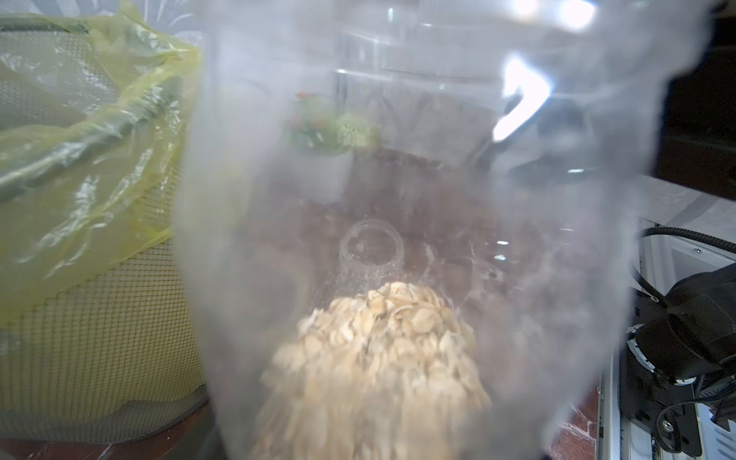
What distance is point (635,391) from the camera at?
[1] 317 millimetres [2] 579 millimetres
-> 1
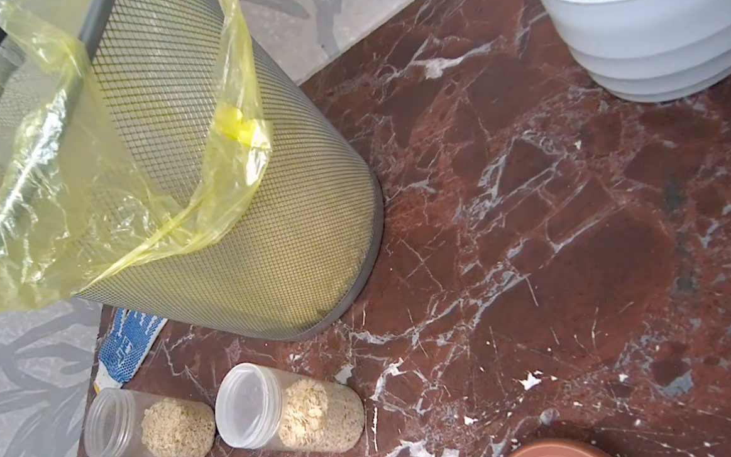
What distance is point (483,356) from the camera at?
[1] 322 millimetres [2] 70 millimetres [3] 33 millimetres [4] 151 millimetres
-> 1
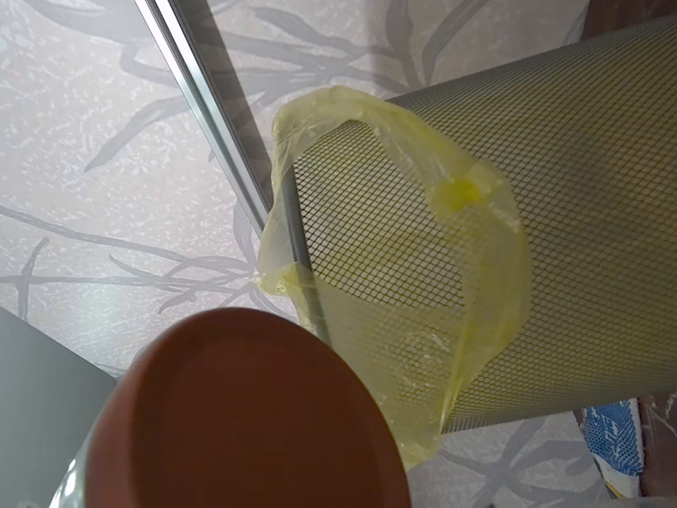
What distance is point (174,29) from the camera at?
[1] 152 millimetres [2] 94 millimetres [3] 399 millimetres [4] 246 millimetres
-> 3
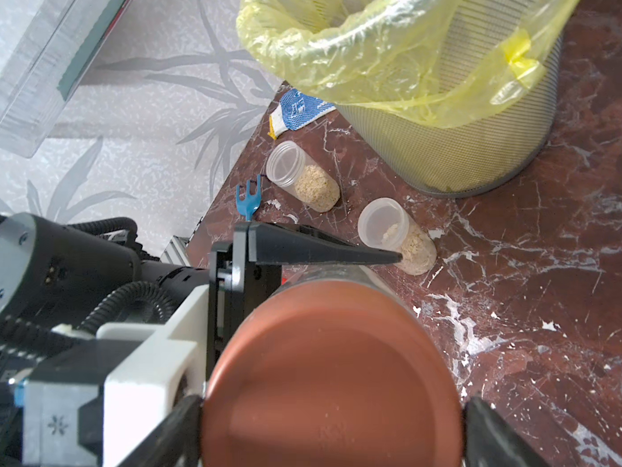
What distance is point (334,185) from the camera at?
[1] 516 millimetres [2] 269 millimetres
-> 1
